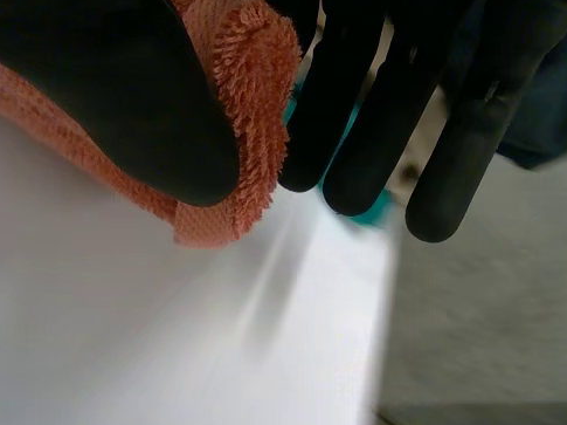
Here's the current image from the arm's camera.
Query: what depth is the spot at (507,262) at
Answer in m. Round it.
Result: 0.83 metres or so.
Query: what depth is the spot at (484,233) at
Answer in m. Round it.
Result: 0.81 metres or so.
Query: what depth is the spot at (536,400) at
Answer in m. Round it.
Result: 1.05 metres or so.
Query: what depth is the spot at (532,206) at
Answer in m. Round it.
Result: 0.75 metres or so.
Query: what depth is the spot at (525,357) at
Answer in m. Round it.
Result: 0.97 metres or so.
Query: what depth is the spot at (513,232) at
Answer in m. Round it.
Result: 0.79 metres or so.
